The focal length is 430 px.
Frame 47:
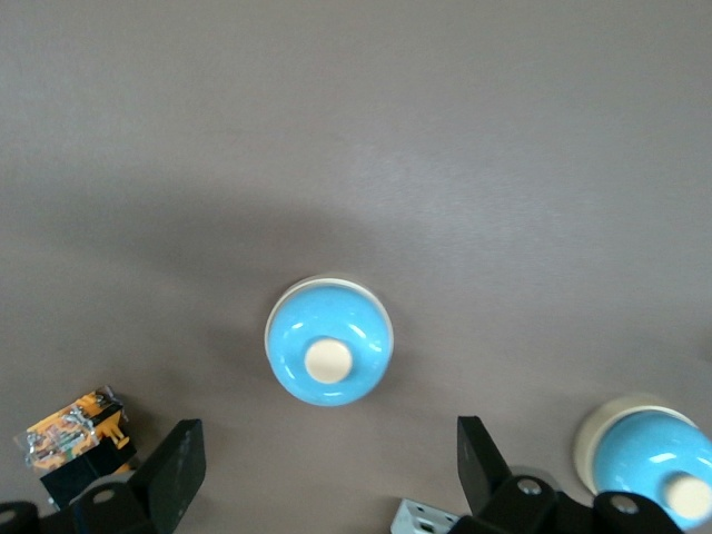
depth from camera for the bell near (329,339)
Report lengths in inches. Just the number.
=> 7.4
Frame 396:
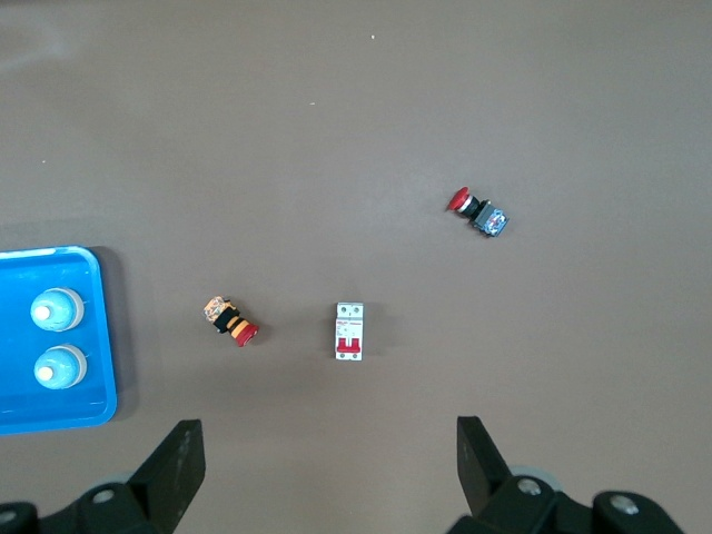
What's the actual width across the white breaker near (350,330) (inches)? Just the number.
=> 1.5
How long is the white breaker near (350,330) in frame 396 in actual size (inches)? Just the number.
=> 3.0
